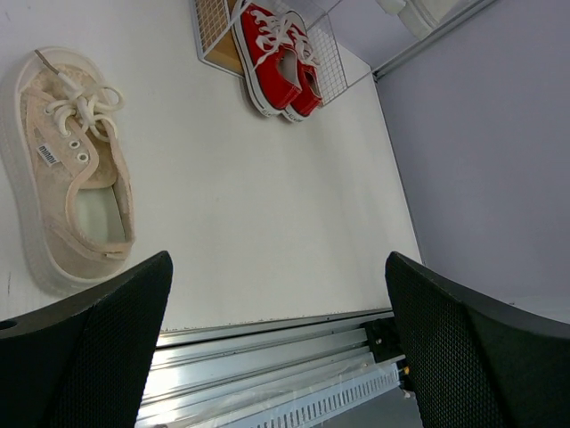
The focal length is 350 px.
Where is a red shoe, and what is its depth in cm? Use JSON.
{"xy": [265, 49], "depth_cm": 57.5}
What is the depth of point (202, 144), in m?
0.50
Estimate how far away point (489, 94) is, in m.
0.89
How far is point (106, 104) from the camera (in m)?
0.32
